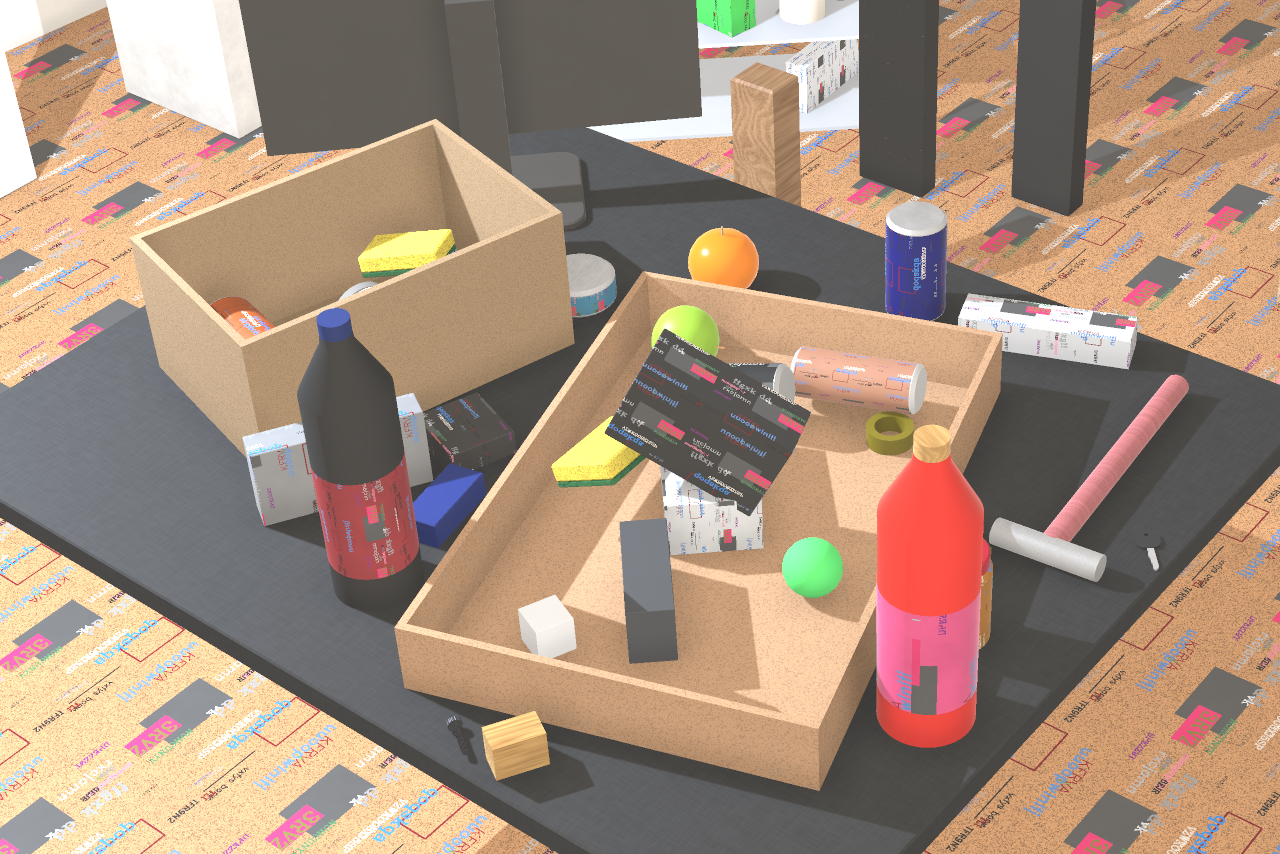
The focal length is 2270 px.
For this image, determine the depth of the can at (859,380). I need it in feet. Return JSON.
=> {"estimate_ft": 7.6}
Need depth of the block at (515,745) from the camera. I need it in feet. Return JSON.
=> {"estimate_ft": 6.5}
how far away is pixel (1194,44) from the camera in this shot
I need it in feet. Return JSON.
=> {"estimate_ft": 14.5}
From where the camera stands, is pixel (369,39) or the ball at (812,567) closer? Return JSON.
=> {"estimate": "ball at (812,567)"}
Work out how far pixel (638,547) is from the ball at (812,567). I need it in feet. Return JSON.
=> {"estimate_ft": 0.5}
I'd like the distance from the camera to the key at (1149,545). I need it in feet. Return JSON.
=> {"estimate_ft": 7.1}
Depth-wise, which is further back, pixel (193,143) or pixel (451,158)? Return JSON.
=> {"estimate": "pixel (193,143)"}
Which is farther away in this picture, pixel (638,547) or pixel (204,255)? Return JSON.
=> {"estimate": "pixel (204,255)"}
